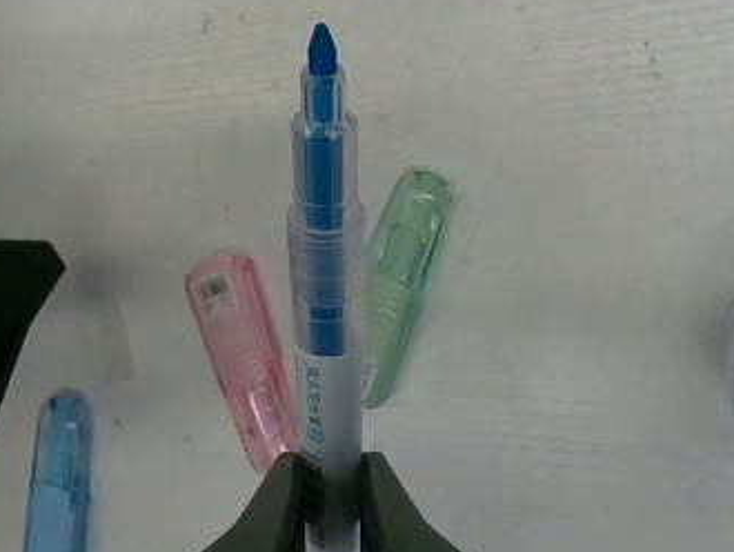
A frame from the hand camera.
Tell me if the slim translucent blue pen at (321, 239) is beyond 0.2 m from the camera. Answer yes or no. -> no
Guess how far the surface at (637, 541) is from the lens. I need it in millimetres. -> 295 mm
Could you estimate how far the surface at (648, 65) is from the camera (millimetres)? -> 281 mm
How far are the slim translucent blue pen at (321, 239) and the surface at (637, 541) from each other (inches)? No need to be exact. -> 9 in
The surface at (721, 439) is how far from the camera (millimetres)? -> 284 mm
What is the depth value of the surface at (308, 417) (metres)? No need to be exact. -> 0.13 m
